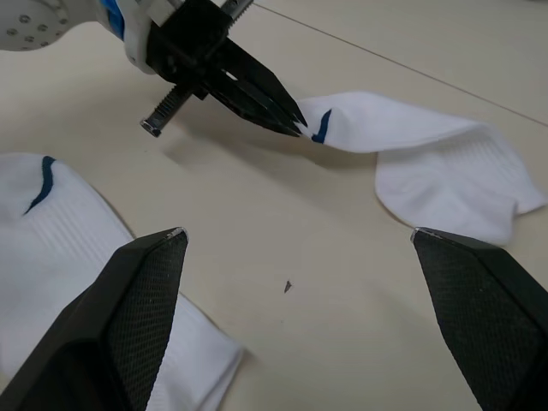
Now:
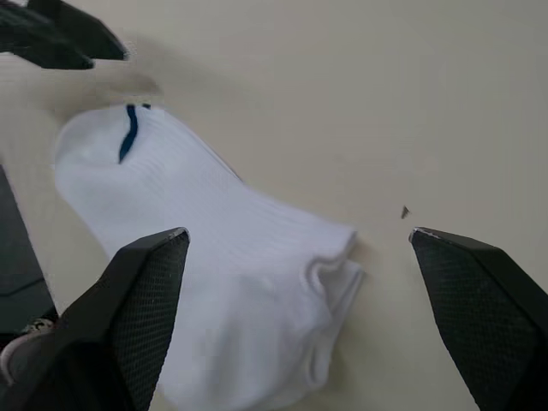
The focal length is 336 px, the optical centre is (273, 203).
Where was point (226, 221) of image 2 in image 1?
hidden
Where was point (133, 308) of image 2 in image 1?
on the gripper
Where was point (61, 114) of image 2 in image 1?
out of view
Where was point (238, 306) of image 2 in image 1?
hidden
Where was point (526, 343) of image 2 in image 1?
on the gripper
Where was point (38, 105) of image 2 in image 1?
out of view
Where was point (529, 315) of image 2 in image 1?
on the gripper
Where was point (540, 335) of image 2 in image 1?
on the gripper
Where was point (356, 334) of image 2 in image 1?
out of view
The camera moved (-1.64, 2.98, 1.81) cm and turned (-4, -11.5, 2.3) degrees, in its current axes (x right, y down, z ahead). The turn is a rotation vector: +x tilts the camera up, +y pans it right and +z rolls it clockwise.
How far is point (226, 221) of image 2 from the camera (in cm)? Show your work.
In image 1: hidden, so can't triangulate
Estimated depth ≈ 17.2 cm
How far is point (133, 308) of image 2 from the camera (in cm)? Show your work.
In image 1: it moves with the camera, so can't triangulate
Estimated depth ≈ 6.4 cm
